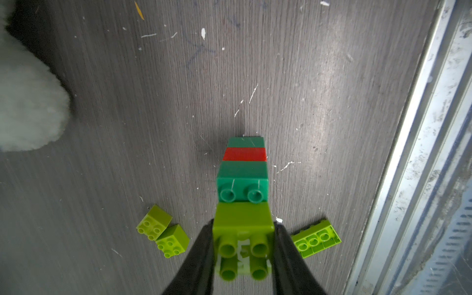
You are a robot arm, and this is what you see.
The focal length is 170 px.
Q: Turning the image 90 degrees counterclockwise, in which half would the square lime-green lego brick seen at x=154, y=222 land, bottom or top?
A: Bottom
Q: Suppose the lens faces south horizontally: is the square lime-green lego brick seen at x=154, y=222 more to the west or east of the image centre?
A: East
